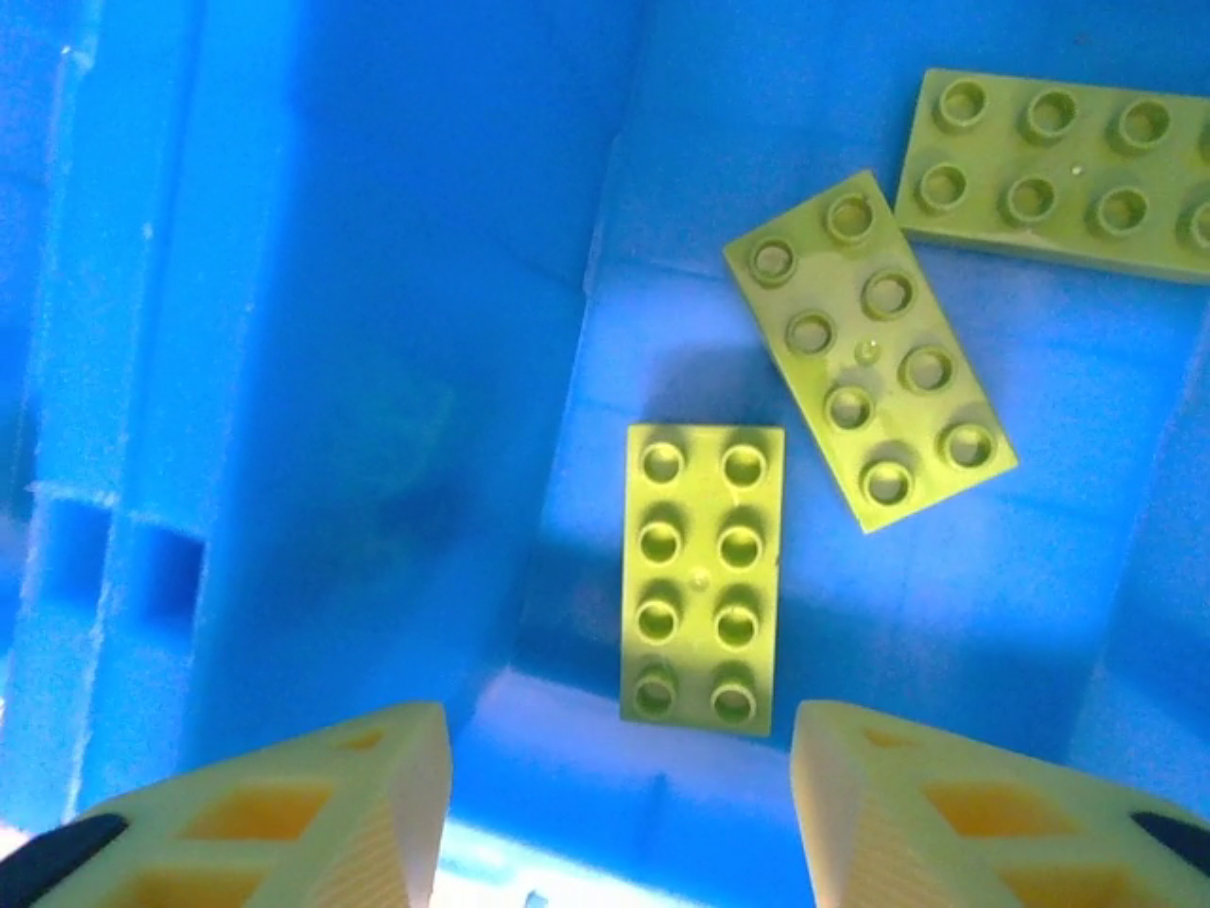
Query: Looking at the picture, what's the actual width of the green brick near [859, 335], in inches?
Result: Around 1.2 inches
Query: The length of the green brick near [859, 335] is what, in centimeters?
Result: Around 6.3 centimeters
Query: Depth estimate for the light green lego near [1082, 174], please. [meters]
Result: Around 0.139 meters
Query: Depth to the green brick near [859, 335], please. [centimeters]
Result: Around 14.3 centimeters
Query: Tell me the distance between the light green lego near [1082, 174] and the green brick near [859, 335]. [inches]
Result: Around 2.0 inches
